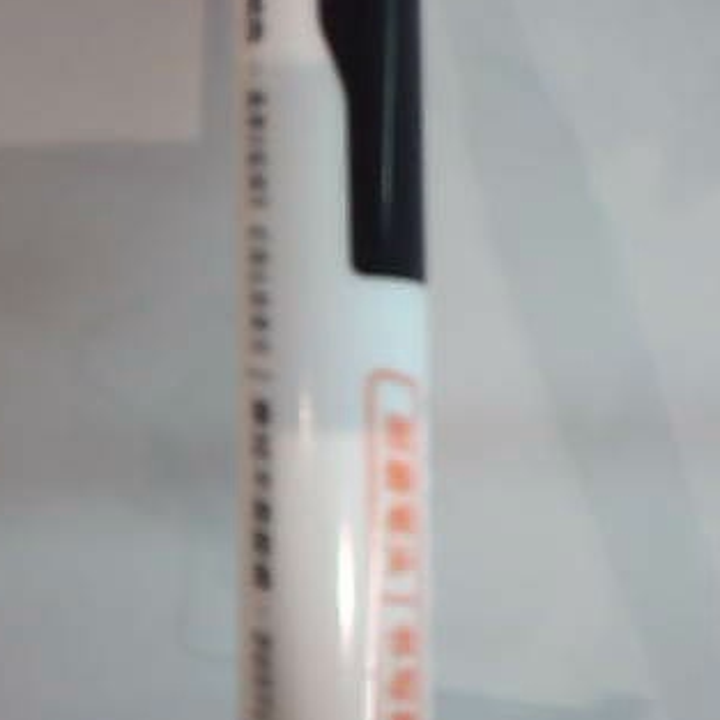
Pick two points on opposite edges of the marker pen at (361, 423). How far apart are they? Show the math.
Actual span: about 1.5 cm
Opposite edges: (247, 423), (429, 423)
Span in the image = 429 - 247 = 182 px
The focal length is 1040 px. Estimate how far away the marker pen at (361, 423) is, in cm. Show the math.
Depth = focal length * actual span / span in the image = 1040 * 1.5 / 182 = 8.6 cm
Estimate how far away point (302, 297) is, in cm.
8.6
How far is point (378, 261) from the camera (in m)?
0.088
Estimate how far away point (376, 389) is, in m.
0.087
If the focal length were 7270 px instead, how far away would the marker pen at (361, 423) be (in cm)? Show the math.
Depth = focal length * actual span / span in the image = 7270 * 1.5 / 182 = 59.9 cm
